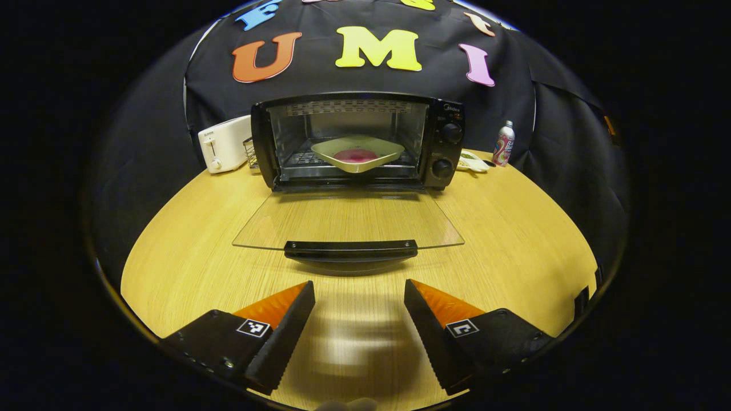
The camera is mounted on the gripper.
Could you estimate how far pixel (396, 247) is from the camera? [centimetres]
17

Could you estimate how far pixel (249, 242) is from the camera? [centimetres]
21

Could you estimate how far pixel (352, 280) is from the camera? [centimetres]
18

